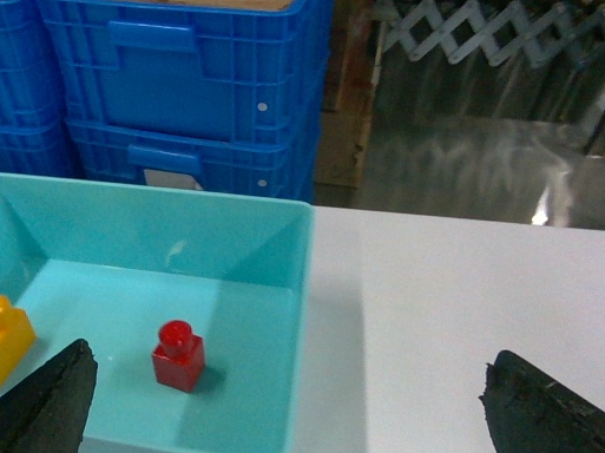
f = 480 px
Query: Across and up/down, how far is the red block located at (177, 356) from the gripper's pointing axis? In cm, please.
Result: Left: 5.9 cm / down: 17.3 cm.
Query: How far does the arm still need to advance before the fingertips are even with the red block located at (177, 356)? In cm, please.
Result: 19.8 cm.
